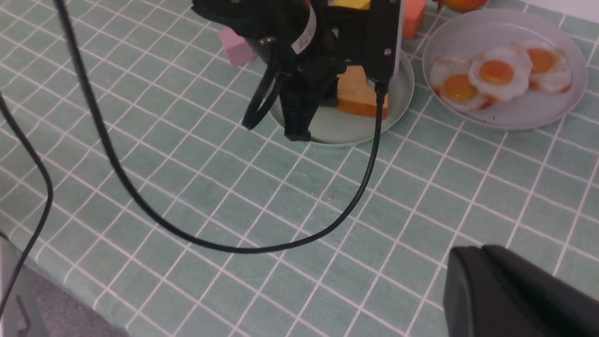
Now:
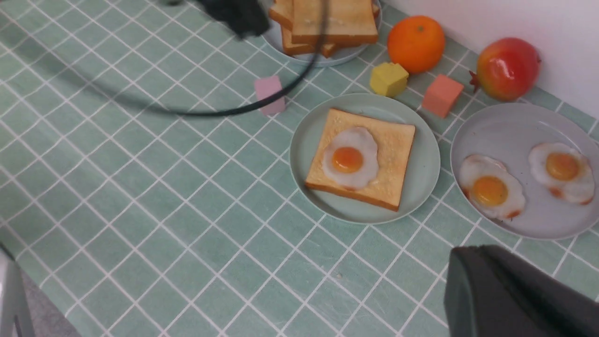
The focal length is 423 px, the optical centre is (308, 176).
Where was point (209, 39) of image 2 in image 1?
[172, 9]
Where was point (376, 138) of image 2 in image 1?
hidden
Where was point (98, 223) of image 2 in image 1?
[86, 190]
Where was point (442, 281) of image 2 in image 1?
[433, 185]
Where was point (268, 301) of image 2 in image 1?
[263, 233]
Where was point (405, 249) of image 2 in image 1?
[392, 163]
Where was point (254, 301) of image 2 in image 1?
[249, 235]
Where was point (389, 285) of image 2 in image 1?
[380, 199]
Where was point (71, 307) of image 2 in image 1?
[69, 271]
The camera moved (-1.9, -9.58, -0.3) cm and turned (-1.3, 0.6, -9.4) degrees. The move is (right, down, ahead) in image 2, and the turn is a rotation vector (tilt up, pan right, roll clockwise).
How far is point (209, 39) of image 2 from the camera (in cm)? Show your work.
Same point in image 1: (172, 9)
Lens distortion: small
Without the rotation = (172, 9) rotated by (1.3, -0.6, 9.4) degrees = (196, -23)
Parallax in y = -23 - 39 = -62 px
Pixels from centre = -23 - 176 = -199 px
Depth = (focal length * move down - pixels from centre * move ahead) / parallax = (423 * (-9.58) - (-199) * (-0.3)) / (-62) = (-4052.34 - 59.7) / (-62) = -4112.04 / (-62) = 66.3 cm
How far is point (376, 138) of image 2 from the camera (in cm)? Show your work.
Same point in image 1: hidden, so can't triangulate
Estimated depth ≈ 51.5 cm
